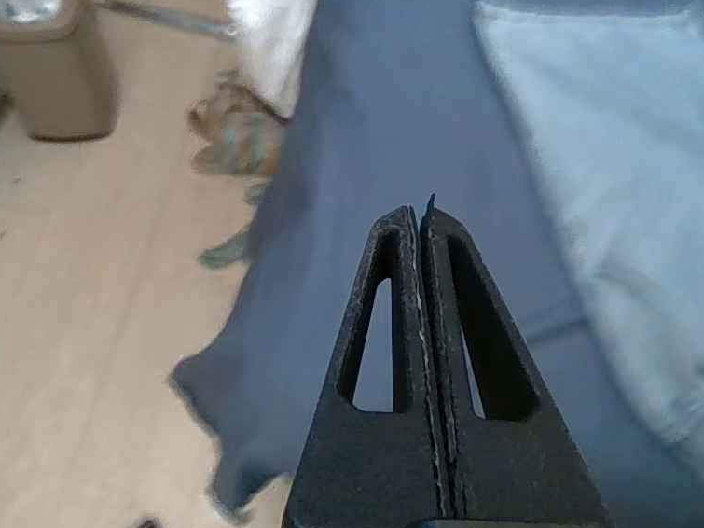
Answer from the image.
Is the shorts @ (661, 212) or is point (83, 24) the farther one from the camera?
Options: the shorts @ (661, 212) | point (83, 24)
point (83, 24)
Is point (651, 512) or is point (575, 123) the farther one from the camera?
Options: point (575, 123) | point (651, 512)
point (575, 123)
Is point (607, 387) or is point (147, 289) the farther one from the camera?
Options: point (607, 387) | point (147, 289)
point (147, 289)
